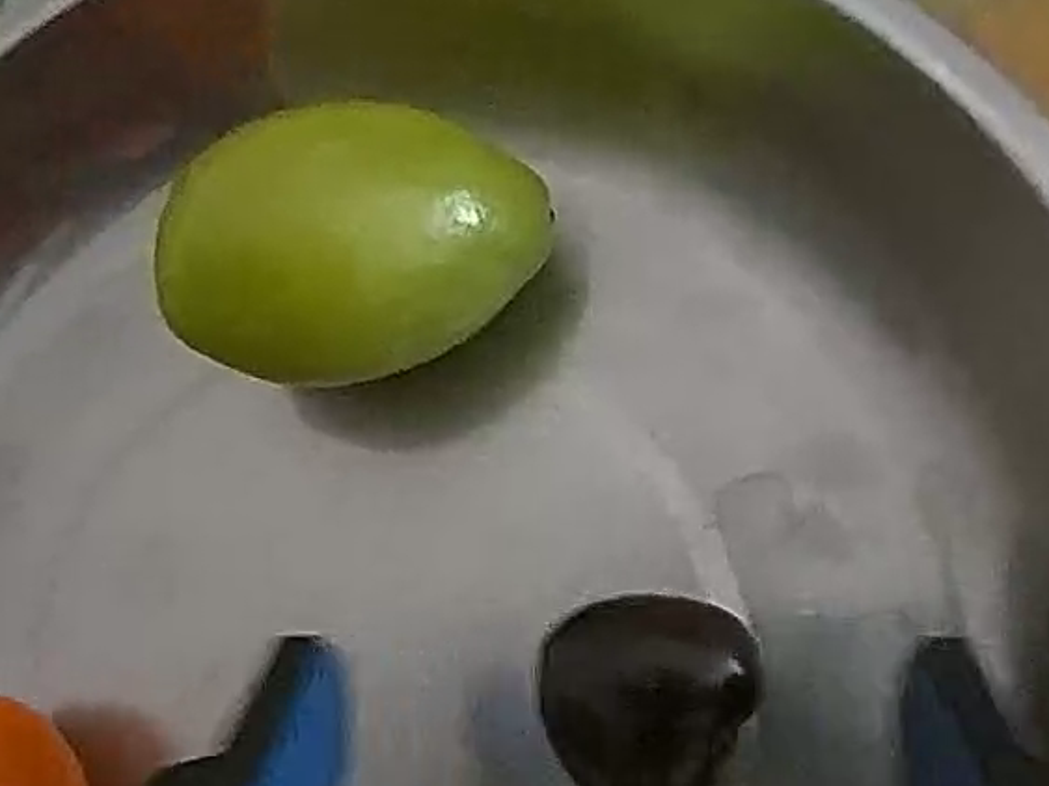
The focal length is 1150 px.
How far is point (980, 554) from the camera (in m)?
0.144
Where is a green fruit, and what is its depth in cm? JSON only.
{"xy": [334, 243], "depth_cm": 14.1}
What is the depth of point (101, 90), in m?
0.171
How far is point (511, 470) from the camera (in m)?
0.164
